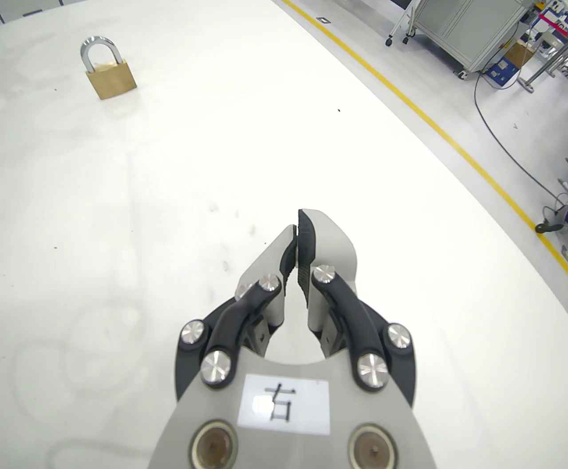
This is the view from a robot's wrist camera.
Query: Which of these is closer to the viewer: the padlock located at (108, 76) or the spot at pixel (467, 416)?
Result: Comparing the padlock located at (108, 76) with the spot at pixel (467, 416), the nearer to the camera is the spot at pixel (467, 416).
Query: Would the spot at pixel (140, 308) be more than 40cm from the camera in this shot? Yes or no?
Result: No.
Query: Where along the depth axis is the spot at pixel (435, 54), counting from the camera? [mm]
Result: The spot at pixel (435, 54) is at a depth of 2127mm.
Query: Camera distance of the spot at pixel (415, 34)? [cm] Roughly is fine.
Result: Relative to the camera, the spot at pixel (415, 34) sits at a depth of 226cm.
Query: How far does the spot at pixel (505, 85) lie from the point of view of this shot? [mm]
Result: The spot at pixel (505, 85) appears at a camera distance of 2260mm.
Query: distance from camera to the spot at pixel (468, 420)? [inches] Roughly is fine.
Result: Relative to the camera, the spot at pixel (468, 420) sits at a depth of 7in.
